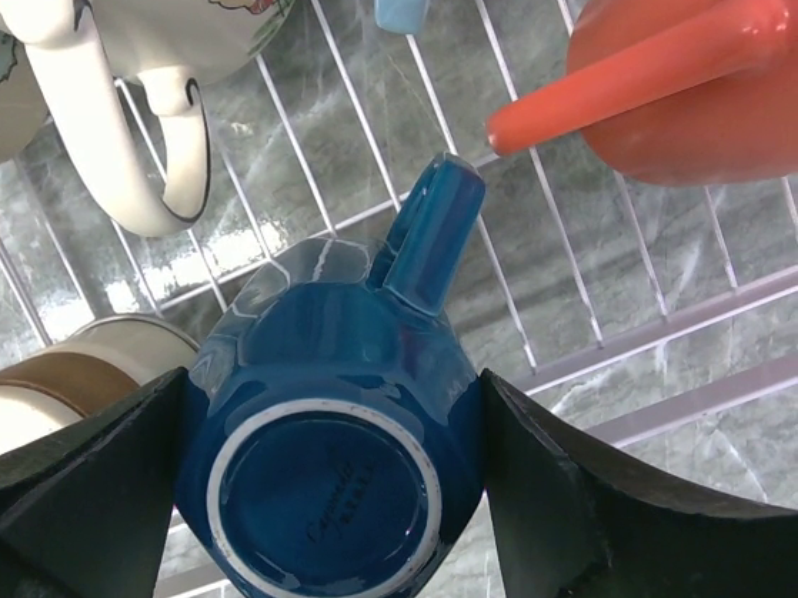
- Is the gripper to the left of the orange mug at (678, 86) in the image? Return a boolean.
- True
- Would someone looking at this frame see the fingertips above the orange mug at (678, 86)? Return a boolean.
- False.
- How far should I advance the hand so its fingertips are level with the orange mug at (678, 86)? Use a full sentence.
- The approach depth from the fingertips to the orange mug at (678, 86) is about 32 mm.
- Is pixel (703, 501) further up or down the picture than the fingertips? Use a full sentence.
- In the picture, pixel (703, 501) appears further down.
